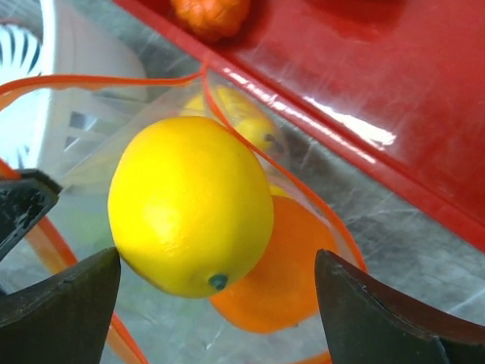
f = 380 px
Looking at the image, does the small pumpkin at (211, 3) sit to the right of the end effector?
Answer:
No.
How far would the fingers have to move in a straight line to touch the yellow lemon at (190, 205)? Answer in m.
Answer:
Looks like 0.03 m.
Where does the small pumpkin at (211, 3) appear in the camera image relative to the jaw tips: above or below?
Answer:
In the camera image, the small pumpkin at (211, 3) is above the jaw tips.
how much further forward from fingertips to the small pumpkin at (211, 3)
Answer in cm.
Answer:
29 cm from the fingertips.
